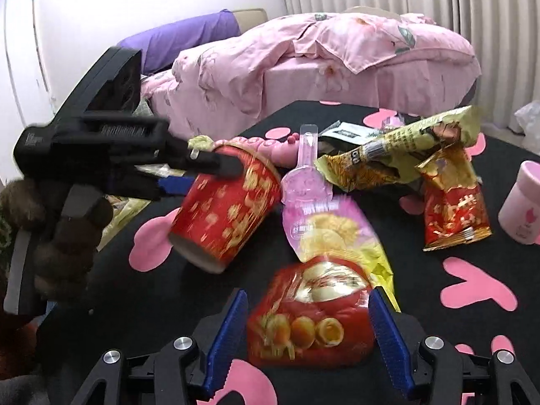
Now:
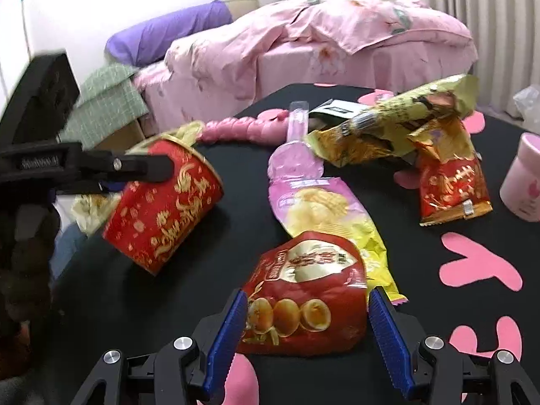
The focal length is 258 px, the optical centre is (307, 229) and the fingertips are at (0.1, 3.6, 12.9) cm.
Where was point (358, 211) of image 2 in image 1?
[366, 236]
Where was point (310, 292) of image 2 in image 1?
[325, 311]
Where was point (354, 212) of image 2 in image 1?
[363, 238]
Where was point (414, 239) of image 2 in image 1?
[418, 263]
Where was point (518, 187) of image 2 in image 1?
[516, 213]
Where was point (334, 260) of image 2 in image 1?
[346, 282]
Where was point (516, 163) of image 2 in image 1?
[515, 190]
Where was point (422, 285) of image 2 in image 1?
[425, 308]
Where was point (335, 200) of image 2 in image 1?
[344, 225]
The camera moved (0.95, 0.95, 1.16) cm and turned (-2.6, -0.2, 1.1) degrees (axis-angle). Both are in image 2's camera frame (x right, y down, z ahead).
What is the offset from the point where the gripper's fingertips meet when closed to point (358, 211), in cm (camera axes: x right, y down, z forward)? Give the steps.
Match in image 1: (366, 236)
Lens distortion: too large to triangulate
Estimated depth: about 17.4 cm
Right of the camera = (x - centre x) * depth / focal length = (358 - 307) * 17.4 / 258 = 3.4 cm
Down from the camera = (y - centre y) * depth / focal length = (211 - 229) * 17.4 / 258 = -1.2 cm
From the fingertips = (right, down, depth) - fingertips = (3.4, -1.2, 17.4) - (0.1, 3.6, 12.9) = (3.3, -4.8, 4.5) cm
Between the fingers? no
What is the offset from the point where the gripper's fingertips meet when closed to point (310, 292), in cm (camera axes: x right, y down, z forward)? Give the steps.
Match in image 1: (325, 311)
Lens distortion: small
With the camera's turn undone = (325, 311) rotated by (2.6, 0.2, -1.1) degrees = (327, 298)
Shift in x = 327 - 310 = 17 px
Pixels from centre = 327 - 307 = 20 px
Depth = (focal length * move right - pixels from centre * move ahead) / shift = (258 * 0.95 - 20 * 1.16) / 17 = (245.1 - 23.2) / 17 = 221.9 / 17 = 13.1 cm
Right of the camera = (x - centre x) * depth / focal length = (310 - 307) * 13.1 / 258 = 0.2 cm
Down from the camera = (y - centre y) * depth / focal length = (292 - 229) * 13.1 / 258 = 3.2 cm
From the fingertips = (right, down, depth) - fingertips = (0.2, 3.2, 13.1) - (0.1, 3.6, 12.9) = (0.1, -0.4, 0.2) cm
Between the fingers? yes
